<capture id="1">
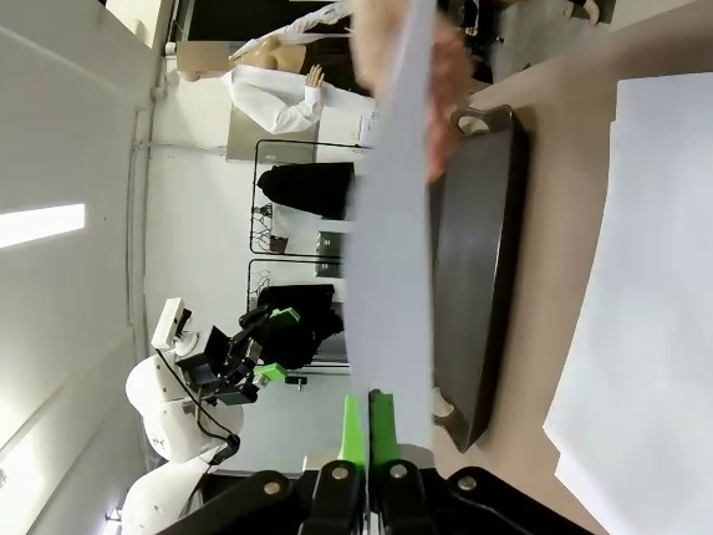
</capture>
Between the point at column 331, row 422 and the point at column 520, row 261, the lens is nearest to the point at column 520, row 261.
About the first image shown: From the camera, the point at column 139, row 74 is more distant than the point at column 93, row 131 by 2 ft.
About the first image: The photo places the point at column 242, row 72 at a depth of 6 ft.
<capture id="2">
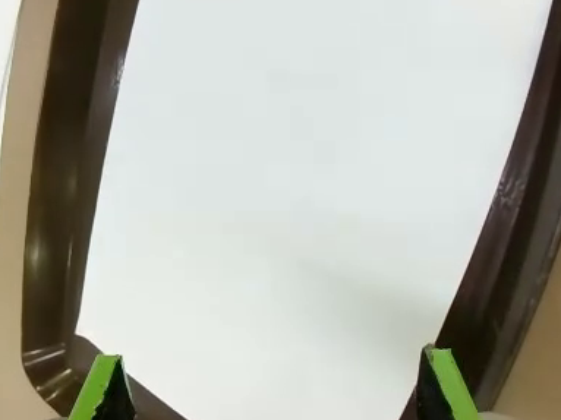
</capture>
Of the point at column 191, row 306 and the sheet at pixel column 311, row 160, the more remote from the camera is the point at column 191, row 306.
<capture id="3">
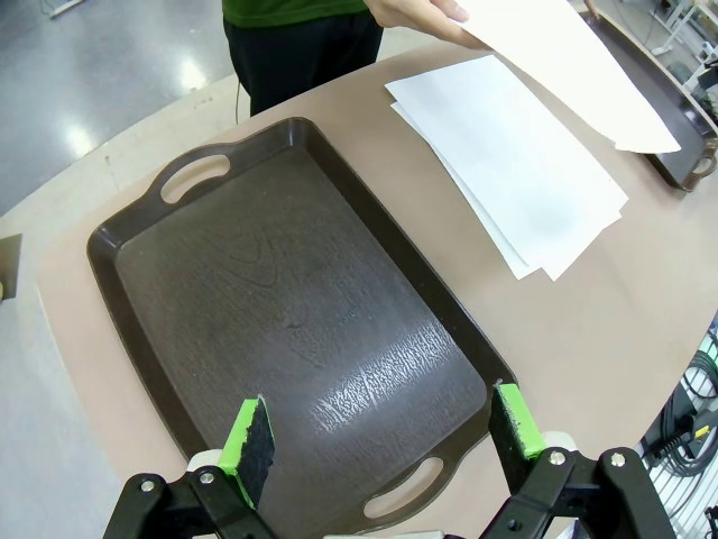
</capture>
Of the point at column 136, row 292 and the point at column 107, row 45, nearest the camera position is the point at column 136, row 292.
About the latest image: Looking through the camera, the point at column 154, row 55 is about 5 ft away.
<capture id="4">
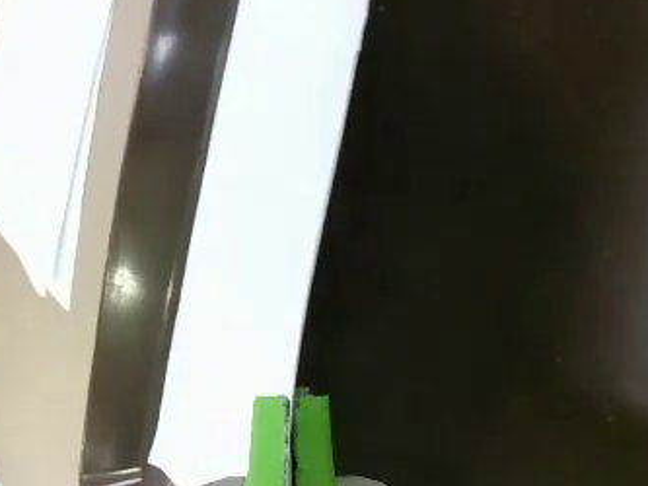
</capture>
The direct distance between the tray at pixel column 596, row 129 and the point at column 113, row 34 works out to 1 ft.
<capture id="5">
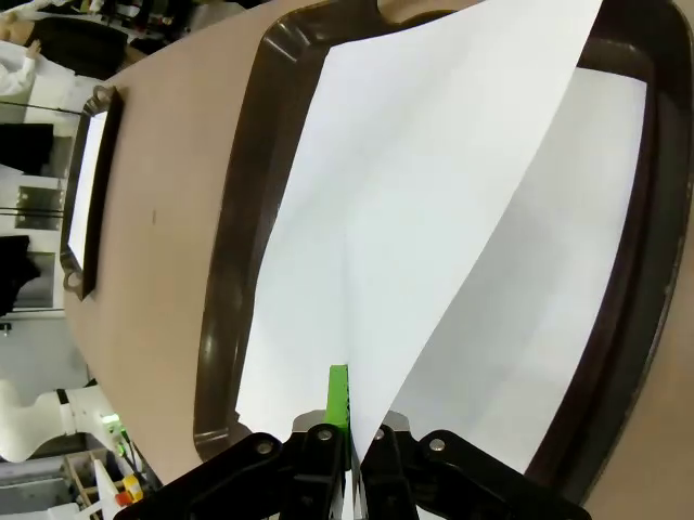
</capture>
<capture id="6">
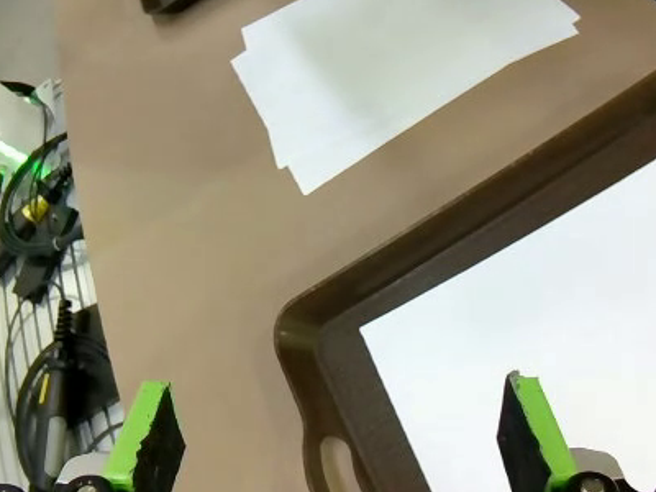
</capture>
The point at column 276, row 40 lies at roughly 2 ft from the camera.
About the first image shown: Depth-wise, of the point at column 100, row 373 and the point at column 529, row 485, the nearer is the point at column 529, row 485.
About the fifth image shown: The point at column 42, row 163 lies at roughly 10 ft from the camera.
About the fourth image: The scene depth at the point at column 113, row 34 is 1 ft.
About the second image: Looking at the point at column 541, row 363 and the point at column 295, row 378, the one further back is the point at column 295, row 378.
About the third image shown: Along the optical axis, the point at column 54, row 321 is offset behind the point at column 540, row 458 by 1 ft.
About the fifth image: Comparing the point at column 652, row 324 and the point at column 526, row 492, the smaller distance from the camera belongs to the point at column 526, row 492.
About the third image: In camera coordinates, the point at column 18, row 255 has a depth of 4 ft.
